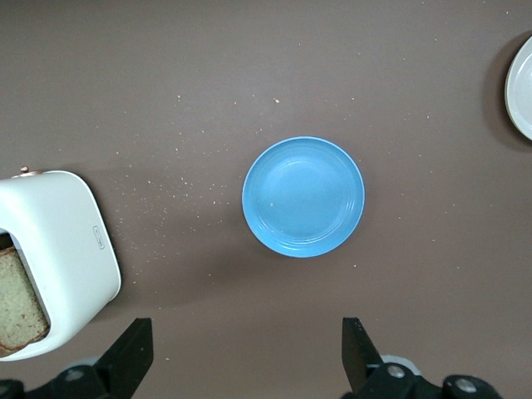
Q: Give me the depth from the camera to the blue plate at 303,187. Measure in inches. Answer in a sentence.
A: The distance between the lens and the blue plate at 303,187 is 20.9 in.
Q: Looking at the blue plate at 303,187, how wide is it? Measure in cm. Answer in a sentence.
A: The real-world width of the blue plate at 303,187 is close to 19.8 cm.
